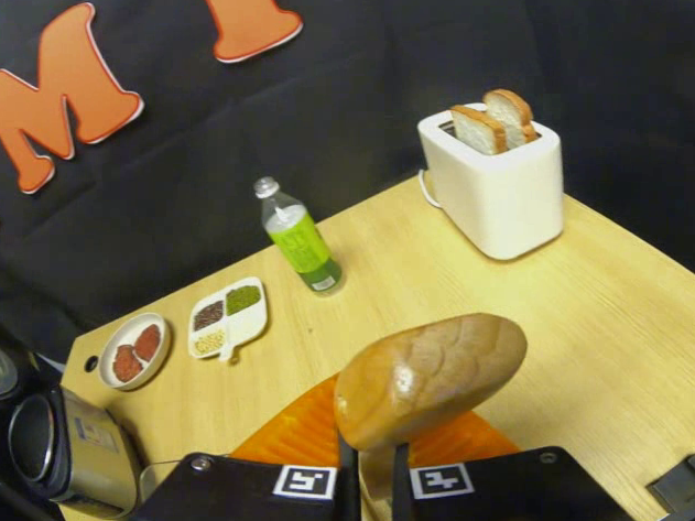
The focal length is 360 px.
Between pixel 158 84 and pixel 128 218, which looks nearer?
pixel 158 84

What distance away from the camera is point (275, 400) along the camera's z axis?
431 mm

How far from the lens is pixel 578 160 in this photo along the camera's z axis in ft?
2.21

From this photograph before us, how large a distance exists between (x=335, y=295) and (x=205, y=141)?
40.0 centimetres

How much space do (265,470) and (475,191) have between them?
38.1 cm

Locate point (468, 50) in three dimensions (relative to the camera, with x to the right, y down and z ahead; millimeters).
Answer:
(254, -497, 591)

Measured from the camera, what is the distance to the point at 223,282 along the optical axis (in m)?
0.70

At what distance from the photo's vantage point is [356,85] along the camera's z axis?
0.60 metres

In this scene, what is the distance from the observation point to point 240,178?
0.66 metres

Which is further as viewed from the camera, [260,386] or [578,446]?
[260,386]

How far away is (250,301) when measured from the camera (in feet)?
1.94

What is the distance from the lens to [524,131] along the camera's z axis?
35.2cm

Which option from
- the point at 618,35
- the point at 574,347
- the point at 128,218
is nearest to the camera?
the point at 574,347

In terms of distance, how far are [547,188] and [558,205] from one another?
4.0 centimetres

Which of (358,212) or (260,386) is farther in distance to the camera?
(358,212)

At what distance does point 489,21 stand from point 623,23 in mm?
307

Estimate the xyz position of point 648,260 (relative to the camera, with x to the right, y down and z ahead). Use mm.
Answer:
(376, 17, 328)

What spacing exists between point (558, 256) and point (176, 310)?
71.3 cm

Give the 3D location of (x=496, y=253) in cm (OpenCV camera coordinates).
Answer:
(19.3, -0.6, 43.3)

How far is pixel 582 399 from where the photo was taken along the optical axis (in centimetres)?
26.7

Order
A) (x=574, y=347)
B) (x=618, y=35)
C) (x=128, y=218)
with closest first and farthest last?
(x=574, y=347) < (x=618, y=35) < (x=128, y=218)

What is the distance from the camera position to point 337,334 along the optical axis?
18.99 inches

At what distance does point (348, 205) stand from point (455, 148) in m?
0.38
